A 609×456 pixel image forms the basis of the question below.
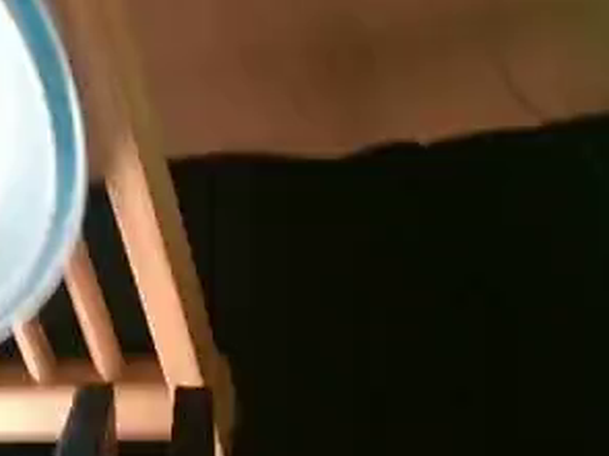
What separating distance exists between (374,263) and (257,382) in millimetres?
136

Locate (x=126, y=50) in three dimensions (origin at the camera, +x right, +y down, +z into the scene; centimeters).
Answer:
(-4.2, -4.2, 18.3)

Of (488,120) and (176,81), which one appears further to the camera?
(488,120)

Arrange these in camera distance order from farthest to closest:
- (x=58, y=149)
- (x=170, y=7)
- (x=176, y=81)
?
(x=176, y=81) > (x=170, y=7) > (x=58, y=149)

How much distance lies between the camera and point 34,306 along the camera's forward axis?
195mm

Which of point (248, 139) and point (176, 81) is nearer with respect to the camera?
point (176, 81)

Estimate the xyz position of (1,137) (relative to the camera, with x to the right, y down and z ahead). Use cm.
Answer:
(-6.9, -2.0, 17.4)

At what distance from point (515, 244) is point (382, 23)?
0.716 feet

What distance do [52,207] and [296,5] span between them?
357 millimetres

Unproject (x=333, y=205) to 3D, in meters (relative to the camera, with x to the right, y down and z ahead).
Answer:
(0.023, -0.021, 0.700)

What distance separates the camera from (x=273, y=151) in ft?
2.353

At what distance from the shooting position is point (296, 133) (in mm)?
683

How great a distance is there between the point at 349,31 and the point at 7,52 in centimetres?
40.7

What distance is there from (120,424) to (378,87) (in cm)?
43.2

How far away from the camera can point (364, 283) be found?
0.669m

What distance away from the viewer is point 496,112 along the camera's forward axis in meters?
0.668

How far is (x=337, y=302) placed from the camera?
0.668m

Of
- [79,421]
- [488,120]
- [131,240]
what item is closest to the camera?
[79,421]

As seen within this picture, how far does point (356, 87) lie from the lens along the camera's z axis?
613 mm

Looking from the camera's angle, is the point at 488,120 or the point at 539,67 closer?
the point at 539,67

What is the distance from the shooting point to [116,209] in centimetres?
19.3

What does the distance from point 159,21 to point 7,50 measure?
0.367 meters

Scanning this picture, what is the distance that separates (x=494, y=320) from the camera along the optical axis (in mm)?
633
